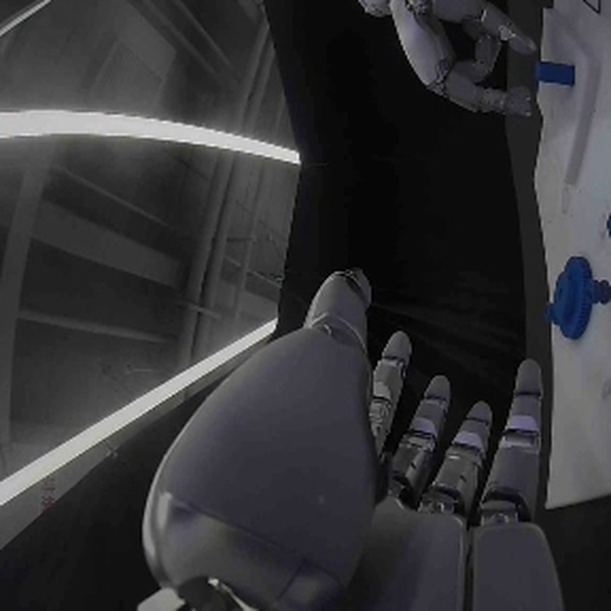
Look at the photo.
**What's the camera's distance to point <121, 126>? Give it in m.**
1.26 meters

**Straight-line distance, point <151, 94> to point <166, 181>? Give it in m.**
0.63 meters

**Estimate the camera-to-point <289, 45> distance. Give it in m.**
1.40 meters

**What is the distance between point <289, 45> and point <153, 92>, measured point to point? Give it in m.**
1.35 meters

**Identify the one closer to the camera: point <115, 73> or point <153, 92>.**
point <115, 73>

